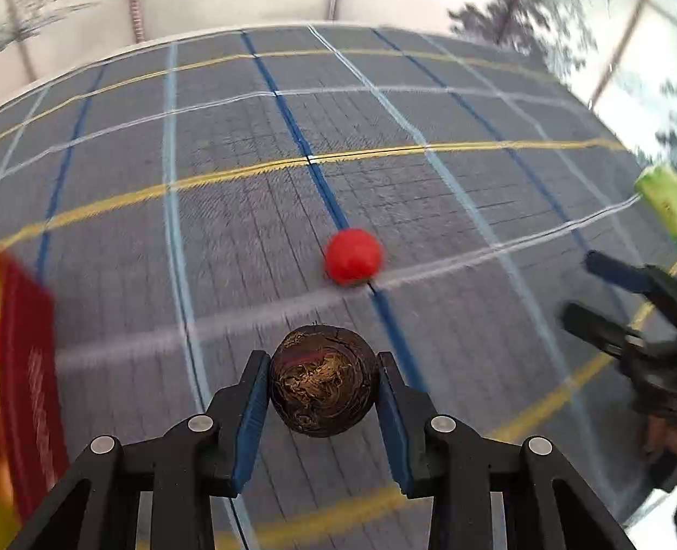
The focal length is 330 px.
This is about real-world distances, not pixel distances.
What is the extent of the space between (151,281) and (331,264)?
105mm

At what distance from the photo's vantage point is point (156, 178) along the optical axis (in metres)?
0.211

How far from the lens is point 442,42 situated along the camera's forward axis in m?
0.467

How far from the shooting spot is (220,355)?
15.7 cm

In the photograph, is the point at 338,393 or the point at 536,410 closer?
the point at 338,393

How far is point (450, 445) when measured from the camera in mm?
67

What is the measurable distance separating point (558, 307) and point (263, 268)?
20.4 cm

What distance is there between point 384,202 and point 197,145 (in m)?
0.153

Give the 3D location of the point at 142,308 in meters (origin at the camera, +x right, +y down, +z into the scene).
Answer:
(-0.108, 0.019, 0.162)

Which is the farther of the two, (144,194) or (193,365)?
(144,194)

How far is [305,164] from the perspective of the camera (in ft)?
0.773

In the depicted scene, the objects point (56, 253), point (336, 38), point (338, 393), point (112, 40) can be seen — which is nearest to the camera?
point (338, 393)

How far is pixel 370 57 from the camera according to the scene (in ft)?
1.195

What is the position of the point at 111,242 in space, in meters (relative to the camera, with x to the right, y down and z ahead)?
(-0.146, -0.021, 0.179)

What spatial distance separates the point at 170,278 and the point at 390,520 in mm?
173

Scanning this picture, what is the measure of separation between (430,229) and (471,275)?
0.136 ft

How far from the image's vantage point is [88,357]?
0.141 meters

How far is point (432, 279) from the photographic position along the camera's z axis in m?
0.198

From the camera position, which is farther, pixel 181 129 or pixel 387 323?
pixel 181 129

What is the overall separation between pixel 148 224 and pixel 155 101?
0.560 ft

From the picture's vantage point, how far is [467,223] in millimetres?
228

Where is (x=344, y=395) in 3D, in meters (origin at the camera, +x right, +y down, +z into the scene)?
(0.002, 0.037, 0.097)

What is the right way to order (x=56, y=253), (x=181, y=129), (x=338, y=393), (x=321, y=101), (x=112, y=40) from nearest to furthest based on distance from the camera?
1. (x=338, y=393)
2. (x=56, y=253)
3. (x=181, y=129)
4. (x=321, y=101)
5. (x=112, y=40)
